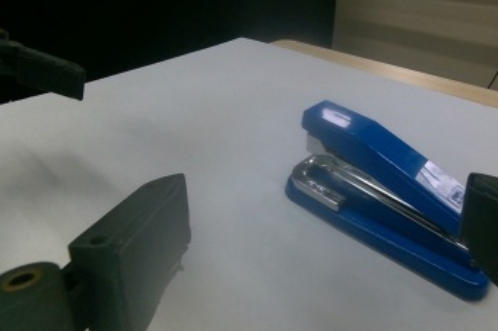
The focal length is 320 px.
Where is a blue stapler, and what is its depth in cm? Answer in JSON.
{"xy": [365, 182], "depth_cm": 19.2}
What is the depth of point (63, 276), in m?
0.058
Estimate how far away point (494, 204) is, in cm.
7.6
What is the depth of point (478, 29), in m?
1.205
